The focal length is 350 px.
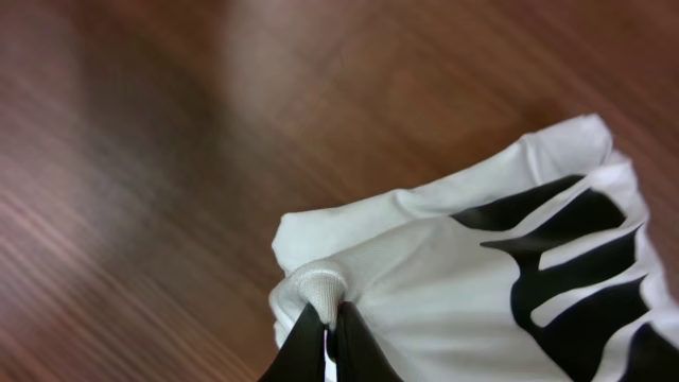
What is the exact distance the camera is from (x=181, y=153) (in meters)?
0.22

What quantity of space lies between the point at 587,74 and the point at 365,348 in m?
0.23

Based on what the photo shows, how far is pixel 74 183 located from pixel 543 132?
29.6 cm

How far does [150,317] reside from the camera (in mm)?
221

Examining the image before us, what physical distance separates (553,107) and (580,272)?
4.07 inches

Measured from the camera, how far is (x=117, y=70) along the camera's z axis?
0.699 feet

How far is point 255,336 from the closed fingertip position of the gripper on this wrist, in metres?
0.15

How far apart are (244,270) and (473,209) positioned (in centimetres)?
14.9

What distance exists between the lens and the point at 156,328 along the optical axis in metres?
0.22

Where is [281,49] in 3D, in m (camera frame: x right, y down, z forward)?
(-0.034, -0.087, 0.212)

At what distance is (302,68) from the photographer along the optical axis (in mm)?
213

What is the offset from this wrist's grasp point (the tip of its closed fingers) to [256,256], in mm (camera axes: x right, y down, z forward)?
(-51, 7, 124)

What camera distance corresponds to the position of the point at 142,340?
0.22 metres

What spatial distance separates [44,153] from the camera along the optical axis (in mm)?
216

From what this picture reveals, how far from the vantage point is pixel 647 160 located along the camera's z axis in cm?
21.6

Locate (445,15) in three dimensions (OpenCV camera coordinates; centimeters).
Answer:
(6.7, -10.8, 21.1)

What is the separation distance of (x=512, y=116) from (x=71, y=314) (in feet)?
1.02

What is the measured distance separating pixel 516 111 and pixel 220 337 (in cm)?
23.7

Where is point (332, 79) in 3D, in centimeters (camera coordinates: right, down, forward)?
(-0.2, -6.9, 21.3)

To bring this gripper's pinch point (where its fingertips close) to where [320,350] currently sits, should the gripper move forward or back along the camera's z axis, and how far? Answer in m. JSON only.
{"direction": "back", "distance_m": 0.028}

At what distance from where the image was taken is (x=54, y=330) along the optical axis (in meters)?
0.22

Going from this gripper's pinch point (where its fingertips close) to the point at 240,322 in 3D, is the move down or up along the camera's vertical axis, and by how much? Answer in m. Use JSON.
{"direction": "down", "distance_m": 0.050}
